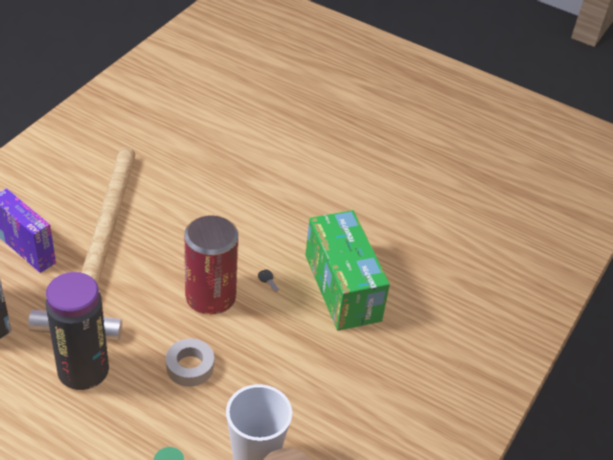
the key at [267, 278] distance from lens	1.32 metres
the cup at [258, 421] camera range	1.12 metres
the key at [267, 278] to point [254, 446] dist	0.32 metres
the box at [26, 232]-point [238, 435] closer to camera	point [238, 435]
